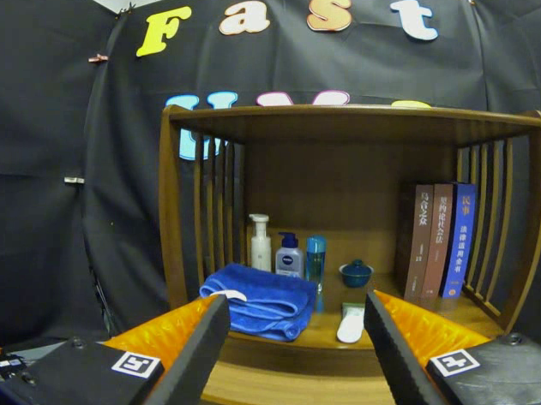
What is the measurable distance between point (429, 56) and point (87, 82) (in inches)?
63.13

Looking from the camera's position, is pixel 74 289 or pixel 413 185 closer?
pixel 413 185

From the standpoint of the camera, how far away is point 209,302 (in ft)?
0.449

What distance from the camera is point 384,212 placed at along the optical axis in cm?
63.3

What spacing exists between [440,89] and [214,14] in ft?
3.620

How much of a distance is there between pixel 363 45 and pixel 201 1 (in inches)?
35.16

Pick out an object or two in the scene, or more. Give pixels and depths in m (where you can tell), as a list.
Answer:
- countertop (327, 330): 0.400 m
- blue-capped bottle (289, 256): 0.589 m
- wooden cabinet (345, 121)
- small blue lidded bowl (356, 273): 0.553 m
- folded blue towel (263, 302): 0.412 m

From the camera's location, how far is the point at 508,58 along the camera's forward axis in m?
0.667

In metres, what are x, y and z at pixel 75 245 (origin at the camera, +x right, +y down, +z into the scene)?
(-0.920, 0.246, 1.065)

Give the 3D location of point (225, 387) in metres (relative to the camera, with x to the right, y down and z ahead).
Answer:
(-0.087, 0.359, 0.368)

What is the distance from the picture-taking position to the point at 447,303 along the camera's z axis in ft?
1.417

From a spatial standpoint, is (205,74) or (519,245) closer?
(519,245)

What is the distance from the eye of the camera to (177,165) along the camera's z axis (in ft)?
1.299

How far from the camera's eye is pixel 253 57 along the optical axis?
1.010 meters

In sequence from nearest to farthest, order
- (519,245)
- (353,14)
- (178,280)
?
(178,280), (519,245), (353,14)

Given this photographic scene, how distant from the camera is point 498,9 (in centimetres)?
61.9

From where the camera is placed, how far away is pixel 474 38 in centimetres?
79.4

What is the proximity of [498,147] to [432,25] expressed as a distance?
3.147 feet
